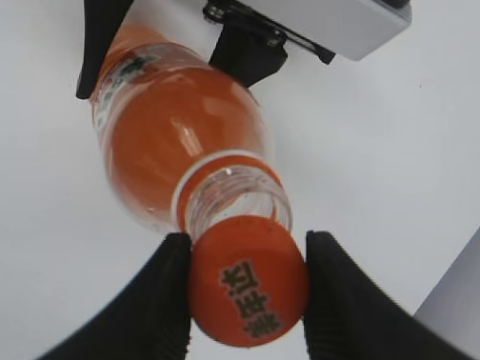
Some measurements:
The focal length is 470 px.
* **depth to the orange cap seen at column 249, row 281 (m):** 0.105
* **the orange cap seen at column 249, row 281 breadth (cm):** 2.7
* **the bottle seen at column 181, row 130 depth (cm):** 15.1
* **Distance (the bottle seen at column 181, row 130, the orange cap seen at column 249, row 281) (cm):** 6.4
